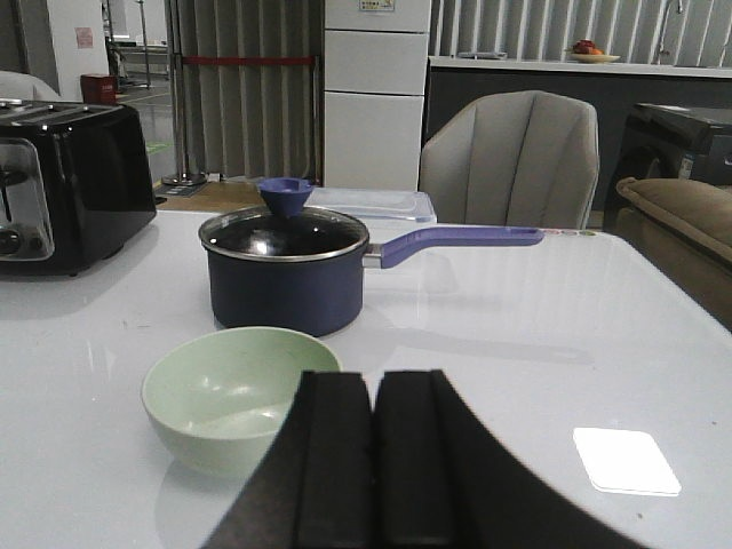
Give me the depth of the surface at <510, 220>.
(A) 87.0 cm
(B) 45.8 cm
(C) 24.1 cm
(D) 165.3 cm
(D)
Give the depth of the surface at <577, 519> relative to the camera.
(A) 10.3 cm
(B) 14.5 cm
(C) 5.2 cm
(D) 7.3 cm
(D)
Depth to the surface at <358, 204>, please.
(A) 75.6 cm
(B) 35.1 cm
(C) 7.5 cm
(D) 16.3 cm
(A)
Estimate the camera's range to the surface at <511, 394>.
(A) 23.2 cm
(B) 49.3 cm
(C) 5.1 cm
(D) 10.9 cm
(B)
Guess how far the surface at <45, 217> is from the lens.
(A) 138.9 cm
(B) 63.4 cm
(B)
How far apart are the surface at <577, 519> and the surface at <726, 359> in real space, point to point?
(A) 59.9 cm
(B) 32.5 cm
(A)
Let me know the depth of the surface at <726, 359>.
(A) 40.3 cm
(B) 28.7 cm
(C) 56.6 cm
(C)
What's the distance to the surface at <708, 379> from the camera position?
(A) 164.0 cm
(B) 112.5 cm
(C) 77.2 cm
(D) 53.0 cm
(D)
